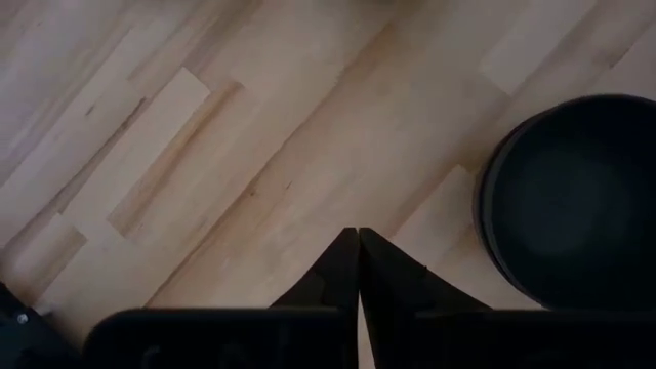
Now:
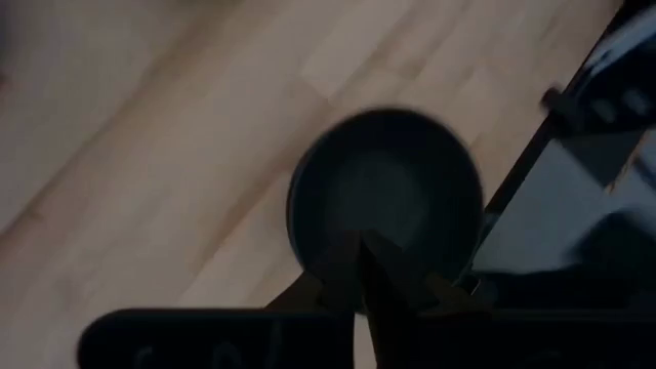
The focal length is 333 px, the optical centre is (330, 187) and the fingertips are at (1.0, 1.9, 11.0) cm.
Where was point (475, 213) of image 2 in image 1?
out of view
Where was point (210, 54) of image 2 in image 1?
[393, 58]
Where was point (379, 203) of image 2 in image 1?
[568, 201]
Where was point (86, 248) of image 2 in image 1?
[288, 221]
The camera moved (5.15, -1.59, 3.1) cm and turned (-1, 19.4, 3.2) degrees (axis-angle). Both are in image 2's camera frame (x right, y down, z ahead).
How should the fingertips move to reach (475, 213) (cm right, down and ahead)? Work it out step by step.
Match in image 1: out of view, so can't triangulate
Estimated depth: about 26.6 cm
Right of the camera = (x - centre x) * depth / focal length = (475 - 330) * 26.6 / 333 = 11.6 cm
Down from the camera = (y - centre y) * depth / focal length = (213 - 187) * 26.6 / 333 = 2.1 cm
Offset = (right, down, depth) - fingertips = (11.6, 2.1, 26.6) - (1.0, 1.9, 11.0) = (10.6, 0.2, 15.6) cm
Is that point where the fingertips would close? no
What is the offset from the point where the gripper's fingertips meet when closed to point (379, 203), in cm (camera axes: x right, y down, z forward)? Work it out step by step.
Match in image 1: (568, 201)
Lens distortion: small
Without the rotation = (568, 201) rotated by (1, -19.4, -3.2) degrees = (427, 185)
Disparity in x = 427 - 379 = 48 px
Pixels from centre = 427 - 330 = 97 px
Depth = (focal length * move right - pixels from centre * move ahead) / disparity = (333 * 5.15 - 97 * 3.1) / 48 = (1714.95 - 300.7) / 48 = 1414.25 / 48 = 29.5 cm
Right of the camera = (x - centre x) * depth / focal length = (379 - 330) * 29.5 / 333 = 4.3 cm
Down from the camera = (y - centre y) * depth / focal length = (203 - 187) * 29.5 / 333 = 1.4 cm
Offset = (right, down, depth) - fingertips = (4.3, 1.4, 29.5) - (1.0, 1.9, 11.0) = (3.3, -0.5, 18.5) cm
Is that point where the fingertips would close? no
